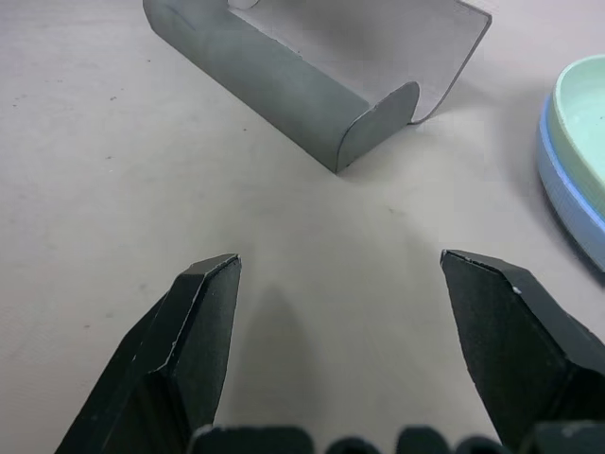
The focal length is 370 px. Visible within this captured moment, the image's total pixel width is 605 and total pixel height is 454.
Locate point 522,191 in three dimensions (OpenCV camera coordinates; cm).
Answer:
(10.5, -1.6, 17.3)

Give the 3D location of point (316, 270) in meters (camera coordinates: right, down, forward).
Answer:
(0.007, 0.016, 0.132)

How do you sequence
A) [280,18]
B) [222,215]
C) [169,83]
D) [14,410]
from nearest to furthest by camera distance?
[14,410]
[222,215]
[169,83]
[280,18]

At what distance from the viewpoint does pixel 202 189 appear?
0.148 meters

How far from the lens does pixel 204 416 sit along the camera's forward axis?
0.231 ft

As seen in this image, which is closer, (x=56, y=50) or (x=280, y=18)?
(x=56, y=50)

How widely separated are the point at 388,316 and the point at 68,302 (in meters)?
0.102

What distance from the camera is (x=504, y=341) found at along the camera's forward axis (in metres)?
0.072

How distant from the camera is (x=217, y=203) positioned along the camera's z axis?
14.4 cm

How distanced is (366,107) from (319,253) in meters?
0.059

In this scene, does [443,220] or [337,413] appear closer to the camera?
[337,413]

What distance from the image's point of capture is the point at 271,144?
16.9 cm

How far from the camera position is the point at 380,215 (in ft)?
0.499

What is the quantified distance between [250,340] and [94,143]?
0.109m

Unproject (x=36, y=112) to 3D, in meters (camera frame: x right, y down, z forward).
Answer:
(-0.115, -0.051, 0.163)

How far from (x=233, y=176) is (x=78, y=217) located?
0.193 feet

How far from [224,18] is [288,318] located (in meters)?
0.141

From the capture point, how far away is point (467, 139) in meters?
0.190

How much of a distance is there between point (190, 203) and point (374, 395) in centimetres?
9.2

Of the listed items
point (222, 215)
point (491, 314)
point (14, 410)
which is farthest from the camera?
point (222, 215)

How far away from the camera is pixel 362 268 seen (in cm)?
13.5

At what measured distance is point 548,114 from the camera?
15.6cm

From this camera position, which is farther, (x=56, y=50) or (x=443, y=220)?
(x=56, y=50)
